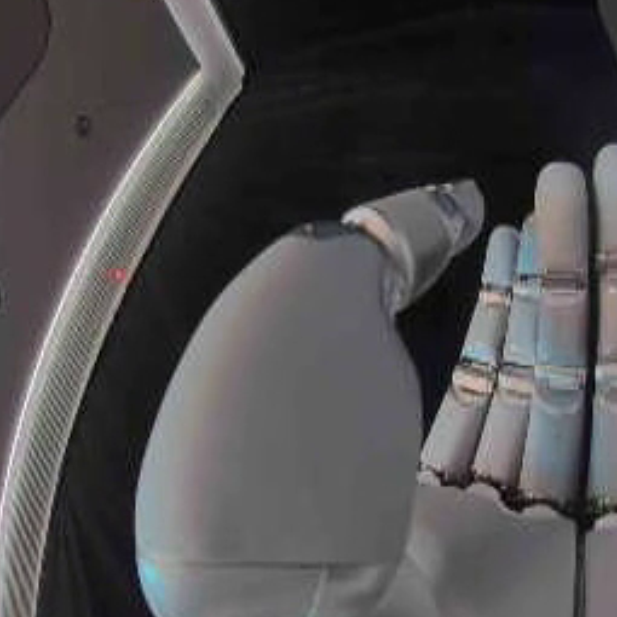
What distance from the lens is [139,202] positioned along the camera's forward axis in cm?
160.2

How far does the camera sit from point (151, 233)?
1648 mm

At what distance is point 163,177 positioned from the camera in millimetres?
1658

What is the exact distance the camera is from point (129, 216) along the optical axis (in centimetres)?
158.2

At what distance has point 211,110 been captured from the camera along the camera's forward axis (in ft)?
5.798

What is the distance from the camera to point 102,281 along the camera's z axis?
152.5 cm

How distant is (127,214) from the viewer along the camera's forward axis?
1.574 m
